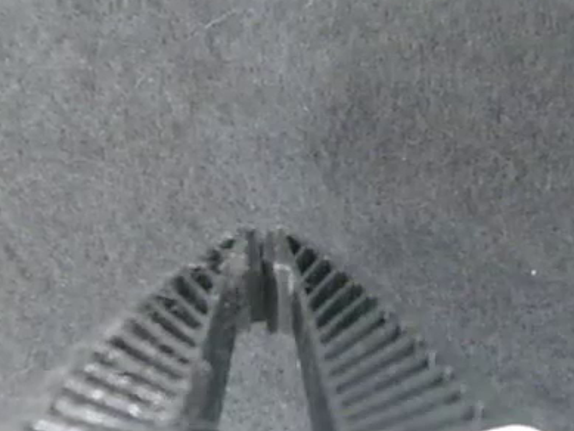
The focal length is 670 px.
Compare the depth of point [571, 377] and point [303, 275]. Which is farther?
Point [571, 377] is further away.
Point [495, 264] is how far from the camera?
Estimated at 0.139m.
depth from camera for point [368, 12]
The depth is 0.136m.
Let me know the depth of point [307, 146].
The depth is 0.143m.
